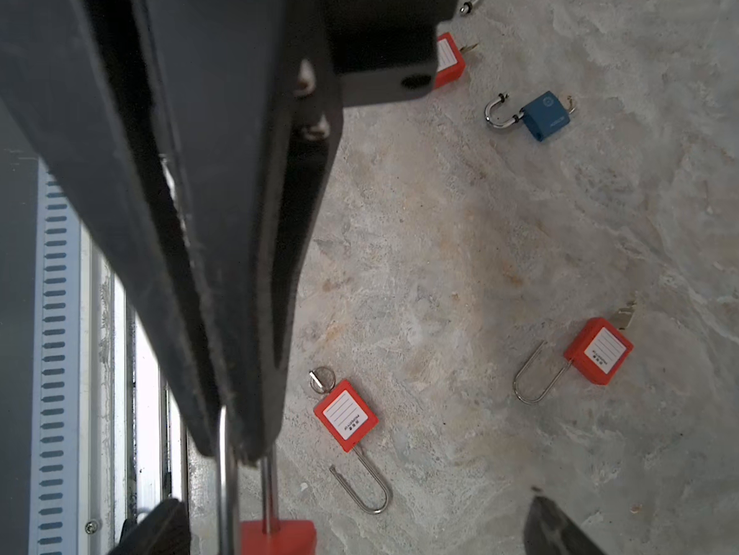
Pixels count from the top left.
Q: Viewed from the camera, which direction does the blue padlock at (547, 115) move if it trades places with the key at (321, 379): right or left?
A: Left.
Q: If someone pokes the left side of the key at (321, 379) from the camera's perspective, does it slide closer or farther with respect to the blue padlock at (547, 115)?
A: Closer.
